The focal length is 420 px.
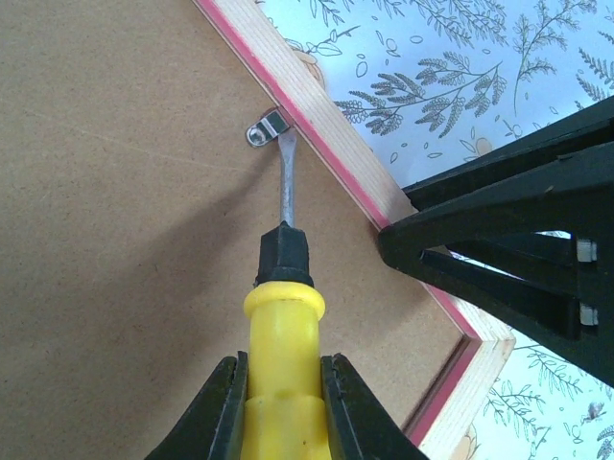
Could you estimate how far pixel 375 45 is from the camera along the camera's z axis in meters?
0.187

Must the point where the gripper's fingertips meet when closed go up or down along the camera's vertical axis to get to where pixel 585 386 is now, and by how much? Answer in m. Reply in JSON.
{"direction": "down", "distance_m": 0.044}

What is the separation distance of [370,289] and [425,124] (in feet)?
0.272

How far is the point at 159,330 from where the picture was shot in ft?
0.410

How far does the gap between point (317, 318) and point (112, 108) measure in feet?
0.301

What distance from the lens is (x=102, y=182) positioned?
4.81 inches

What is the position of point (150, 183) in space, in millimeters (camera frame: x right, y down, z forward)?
(-50, -15, 128)

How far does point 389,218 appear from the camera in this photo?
0.525ft

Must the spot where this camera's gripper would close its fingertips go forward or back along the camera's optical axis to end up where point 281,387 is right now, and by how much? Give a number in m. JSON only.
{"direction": "back", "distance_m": 0.022}

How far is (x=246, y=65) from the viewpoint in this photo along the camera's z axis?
0.151 metres

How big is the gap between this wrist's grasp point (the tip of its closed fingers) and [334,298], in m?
0.063

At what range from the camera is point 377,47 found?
187 millimetres

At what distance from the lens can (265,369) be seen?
3.25 inches

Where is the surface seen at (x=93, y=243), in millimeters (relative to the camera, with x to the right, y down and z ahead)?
(-64, 4, 119)

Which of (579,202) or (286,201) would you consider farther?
(286,201)

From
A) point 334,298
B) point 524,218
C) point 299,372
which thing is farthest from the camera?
point 334,298

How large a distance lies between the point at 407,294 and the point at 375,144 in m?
0.064

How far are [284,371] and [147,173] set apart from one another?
7.9 cm

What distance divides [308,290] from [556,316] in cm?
8.3

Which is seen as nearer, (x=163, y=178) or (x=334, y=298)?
(x=163, y=178)

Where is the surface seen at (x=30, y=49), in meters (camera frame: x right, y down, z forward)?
(-0.084, -0.055, 0.118)

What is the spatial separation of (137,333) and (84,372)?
1.7cm

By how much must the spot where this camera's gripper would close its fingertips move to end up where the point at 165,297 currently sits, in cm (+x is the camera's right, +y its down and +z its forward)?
(-3.9, -1.3, 3.2)

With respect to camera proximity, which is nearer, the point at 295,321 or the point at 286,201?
the point at 295,321

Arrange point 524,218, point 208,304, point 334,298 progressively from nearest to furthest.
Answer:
point 524,218 → point 208,304 → point 334,298

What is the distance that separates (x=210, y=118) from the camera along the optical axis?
13.6 cm

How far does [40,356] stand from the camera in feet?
0.356
